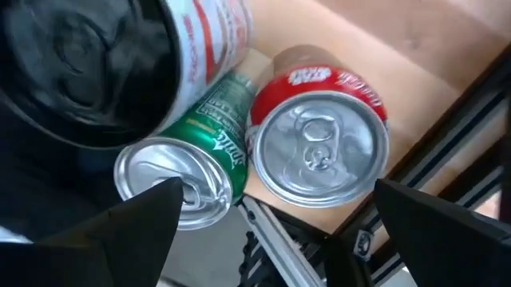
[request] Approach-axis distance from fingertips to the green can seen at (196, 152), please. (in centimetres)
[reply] About 1.0cm
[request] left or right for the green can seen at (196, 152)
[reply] Left
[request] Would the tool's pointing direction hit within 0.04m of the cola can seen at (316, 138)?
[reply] Yes
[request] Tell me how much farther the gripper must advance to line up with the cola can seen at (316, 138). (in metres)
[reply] About 0.007m
